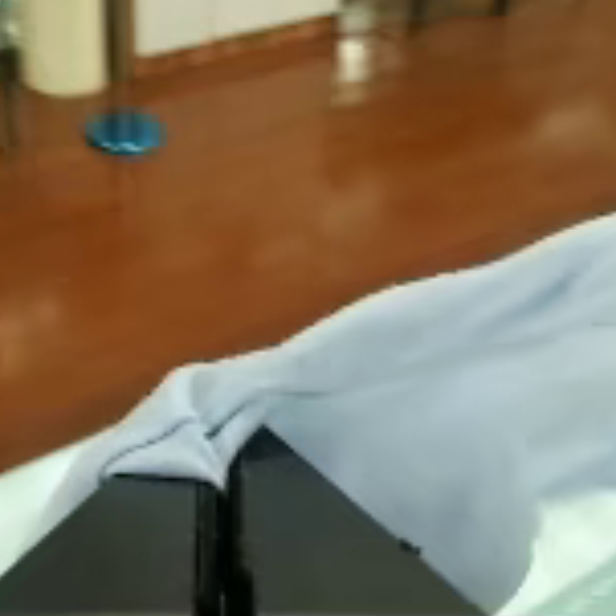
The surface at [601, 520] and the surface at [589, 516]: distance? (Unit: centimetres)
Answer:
about 1.1 centimetres
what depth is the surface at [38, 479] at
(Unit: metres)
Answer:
about 0.915 metres
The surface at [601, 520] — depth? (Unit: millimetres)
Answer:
about 956 millimetres
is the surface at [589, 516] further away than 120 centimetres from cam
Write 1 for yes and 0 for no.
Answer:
0
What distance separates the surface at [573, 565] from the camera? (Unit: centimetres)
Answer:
about 91.3 centimetres
